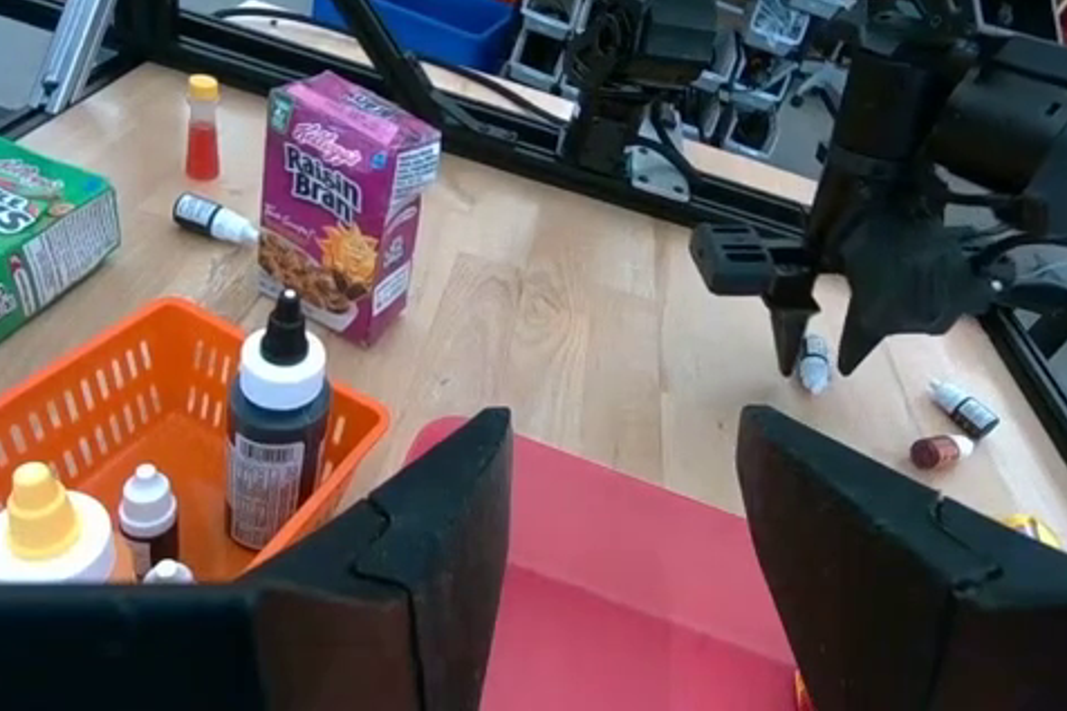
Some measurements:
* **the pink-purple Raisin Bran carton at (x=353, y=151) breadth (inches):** 3.1
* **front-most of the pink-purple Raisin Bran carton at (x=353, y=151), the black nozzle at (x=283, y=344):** black nozzle
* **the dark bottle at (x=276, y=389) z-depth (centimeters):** 23.6
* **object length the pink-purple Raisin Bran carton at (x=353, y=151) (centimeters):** 12.1
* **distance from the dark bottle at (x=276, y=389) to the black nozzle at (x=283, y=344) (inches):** 0.6
